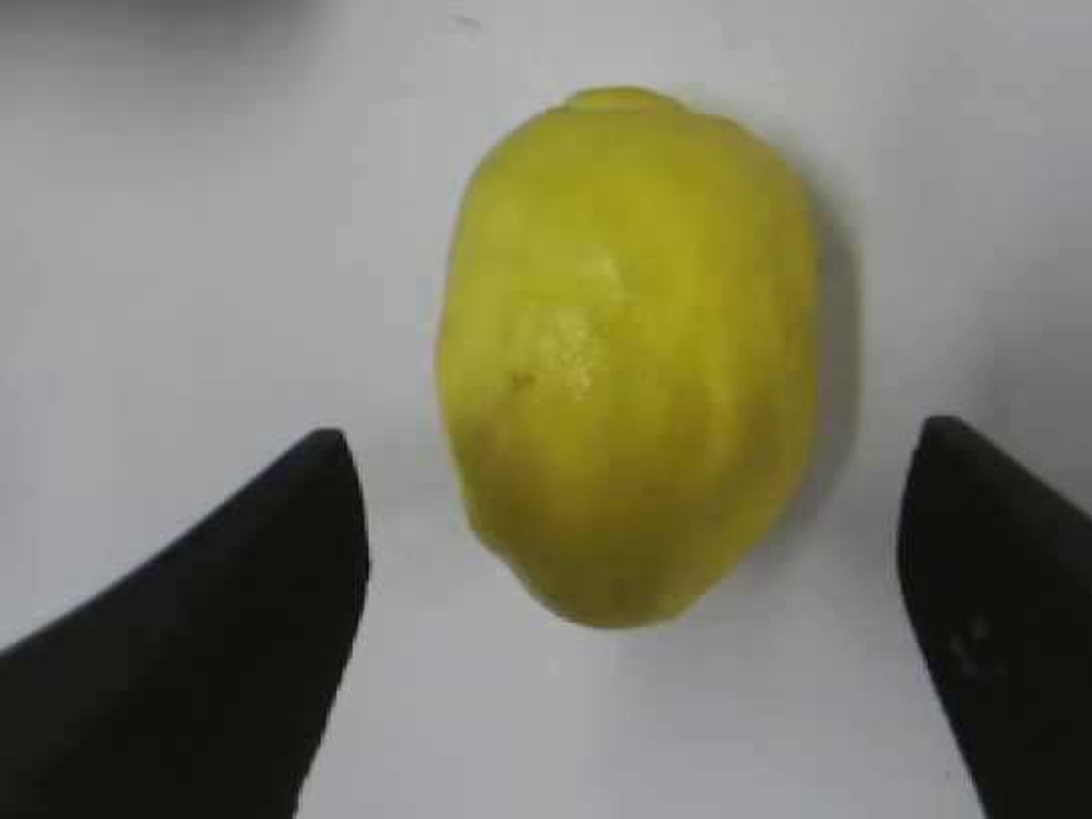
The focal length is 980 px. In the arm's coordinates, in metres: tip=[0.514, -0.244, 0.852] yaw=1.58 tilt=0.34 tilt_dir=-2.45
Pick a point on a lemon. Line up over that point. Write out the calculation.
Lemon: pixel (630, 339)
Where the gripper would land: (660, 462)
Error right in the image ≈ -0.005 m
Error up in the image ≈ 0.017 m
Image right, in the arm's axes = (cos(yaw), sin(yaw)) = (cos(1.58), sin(1.58)) = (-0.009, 1.000)
Image up, in the arm's axes = (-sin(yaw), cos(yaw)) = (-1.000, -0.009)
Move = error right × image right + error up × image up = -0.005 × (-0.009, 1.000) + 0.017 × (-1.000, -0.009) = (-0.017, -0.005) m
Goal = tip + move = (0.514, -0.244) + (-0.017, -0.005) = (0.497, -0.249) m
Length of the move = √((-0.017)² + (-0.005)²) = 0.018 m
Lined up before moving (within 0.02 m)? 0.018 < 0.02, so yes
